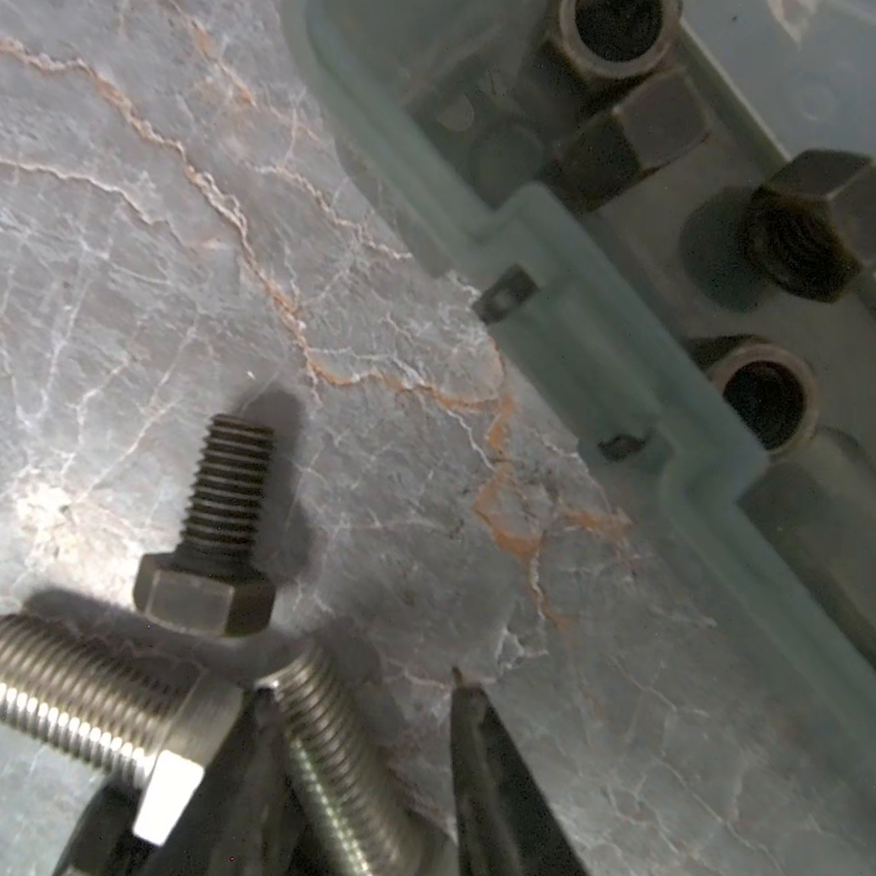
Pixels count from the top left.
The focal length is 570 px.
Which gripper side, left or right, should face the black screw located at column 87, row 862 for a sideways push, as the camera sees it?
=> left
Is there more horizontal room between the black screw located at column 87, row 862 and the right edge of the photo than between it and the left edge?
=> yes
